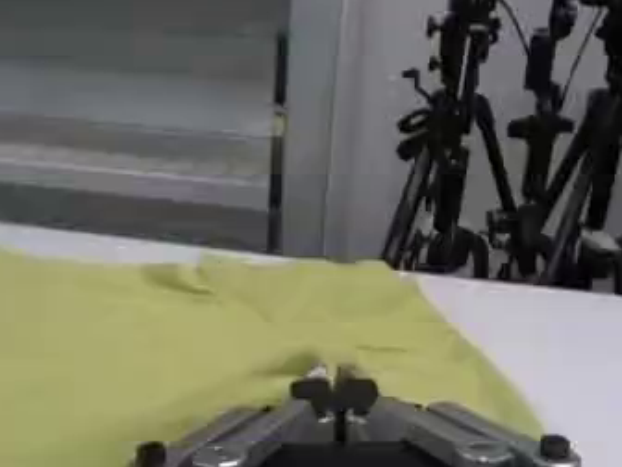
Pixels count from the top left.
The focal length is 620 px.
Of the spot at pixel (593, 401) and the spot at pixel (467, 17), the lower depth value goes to the spot at pixel (593, 401).
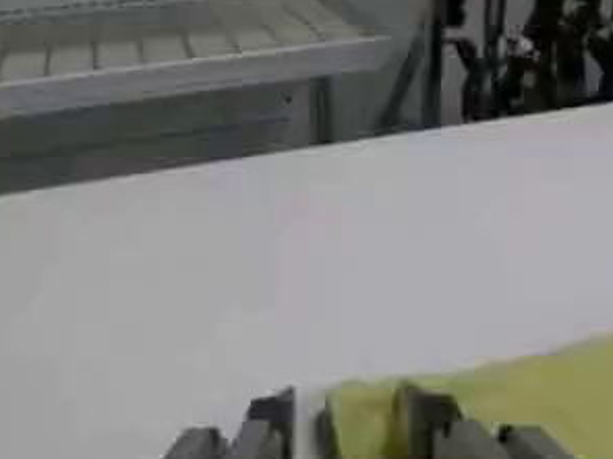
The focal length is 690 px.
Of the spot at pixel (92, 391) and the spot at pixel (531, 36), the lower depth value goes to the spot at pixel (92, 391).
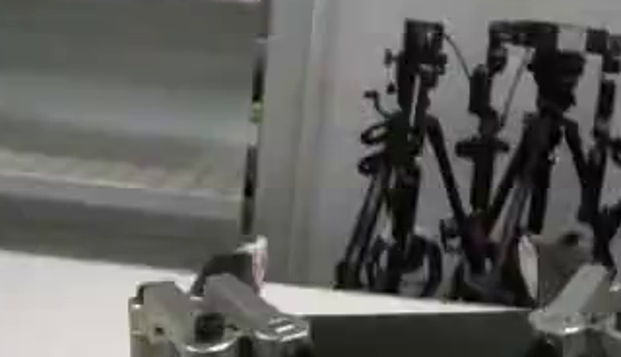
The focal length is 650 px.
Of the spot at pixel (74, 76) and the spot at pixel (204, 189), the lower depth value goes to the spot at pixel (204, 189).
